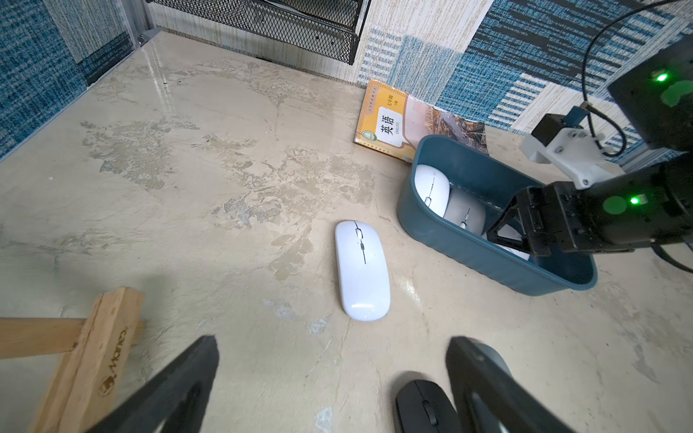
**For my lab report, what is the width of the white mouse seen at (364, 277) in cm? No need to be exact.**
5 centimetres

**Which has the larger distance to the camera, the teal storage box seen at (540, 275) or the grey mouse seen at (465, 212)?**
The grey mouse

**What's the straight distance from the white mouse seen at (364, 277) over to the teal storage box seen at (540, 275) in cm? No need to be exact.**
20 centimetres

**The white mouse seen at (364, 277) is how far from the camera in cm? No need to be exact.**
25 centimetres

